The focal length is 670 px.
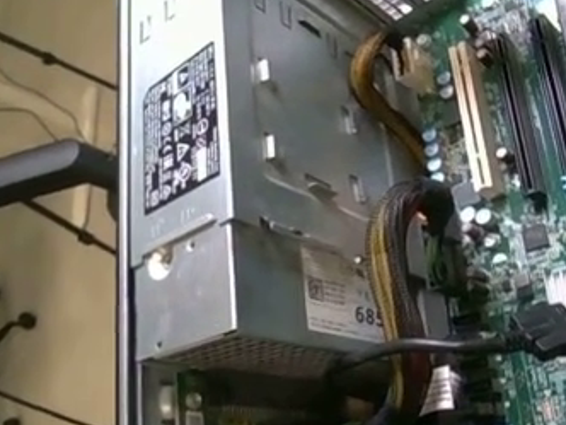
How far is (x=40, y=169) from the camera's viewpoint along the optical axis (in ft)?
1.921

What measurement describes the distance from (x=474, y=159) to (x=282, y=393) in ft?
0.498

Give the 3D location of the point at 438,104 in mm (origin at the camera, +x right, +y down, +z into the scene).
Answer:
(86, -59, 384)

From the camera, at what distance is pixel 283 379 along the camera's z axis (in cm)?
32.4

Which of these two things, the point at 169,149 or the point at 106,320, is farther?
the point at 106,320

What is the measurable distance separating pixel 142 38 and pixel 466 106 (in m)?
0.168

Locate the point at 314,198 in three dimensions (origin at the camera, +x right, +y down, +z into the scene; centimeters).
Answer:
(1.4, -0.6, 30.3)

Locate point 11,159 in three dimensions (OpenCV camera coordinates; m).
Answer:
(-0.242, -0.047, 0.593)

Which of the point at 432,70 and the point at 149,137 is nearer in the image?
the point at 149,137

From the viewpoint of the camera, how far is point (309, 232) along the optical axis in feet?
0.951

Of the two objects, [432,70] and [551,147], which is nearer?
[551,147]

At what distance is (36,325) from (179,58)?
2.531 metres

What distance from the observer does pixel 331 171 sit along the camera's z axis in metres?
0.321

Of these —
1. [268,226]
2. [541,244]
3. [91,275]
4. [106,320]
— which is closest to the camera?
[268,226]

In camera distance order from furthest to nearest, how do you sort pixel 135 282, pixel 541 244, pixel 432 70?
pixel 432 70 > pixel 541 244 > pixel 135 282

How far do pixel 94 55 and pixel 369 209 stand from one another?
2548 mm

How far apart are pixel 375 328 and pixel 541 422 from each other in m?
0.086

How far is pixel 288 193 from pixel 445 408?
0.113 meters

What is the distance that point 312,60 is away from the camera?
0.342 m

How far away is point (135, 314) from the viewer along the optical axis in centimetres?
28.8

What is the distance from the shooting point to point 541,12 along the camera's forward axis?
0.360 meters

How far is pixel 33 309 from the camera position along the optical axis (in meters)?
2.661

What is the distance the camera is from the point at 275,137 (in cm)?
29.6
